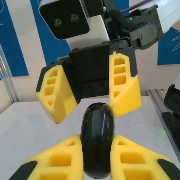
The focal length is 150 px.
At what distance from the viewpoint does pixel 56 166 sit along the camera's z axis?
0.070 metres

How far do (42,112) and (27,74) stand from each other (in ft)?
0.826

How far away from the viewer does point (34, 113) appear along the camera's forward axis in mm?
675

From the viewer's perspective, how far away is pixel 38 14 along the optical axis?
66.4cm

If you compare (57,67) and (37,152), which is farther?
(37,152)

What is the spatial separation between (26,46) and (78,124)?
47.0cm

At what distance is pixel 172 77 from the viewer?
692mm

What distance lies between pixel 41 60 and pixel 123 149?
29.69 inches

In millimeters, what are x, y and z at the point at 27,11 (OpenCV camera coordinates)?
(-278, -352, 665)

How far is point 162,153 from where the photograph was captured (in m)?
0.388

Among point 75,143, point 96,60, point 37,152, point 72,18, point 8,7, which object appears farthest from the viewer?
point 8,7

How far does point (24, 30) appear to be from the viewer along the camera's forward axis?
0.703 metres

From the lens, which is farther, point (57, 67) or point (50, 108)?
point (57, 67)

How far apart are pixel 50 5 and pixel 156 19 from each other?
0.631 ft

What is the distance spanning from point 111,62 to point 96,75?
50 millimetres

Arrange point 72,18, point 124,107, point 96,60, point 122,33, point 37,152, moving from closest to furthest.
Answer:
point 124,107 < point 72,18 < point 96,60 < point 122,33 < point 37,152

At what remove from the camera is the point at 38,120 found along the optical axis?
617 millimetres

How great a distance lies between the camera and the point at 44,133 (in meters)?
0.538

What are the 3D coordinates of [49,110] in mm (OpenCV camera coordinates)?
(-36, 18, 131)

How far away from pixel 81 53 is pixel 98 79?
0.130ft

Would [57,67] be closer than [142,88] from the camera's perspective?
Yes

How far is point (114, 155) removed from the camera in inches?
2.63

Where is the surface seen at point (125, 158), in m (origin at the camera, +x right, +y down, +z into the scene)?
(0.017, 0.033, 0.069)
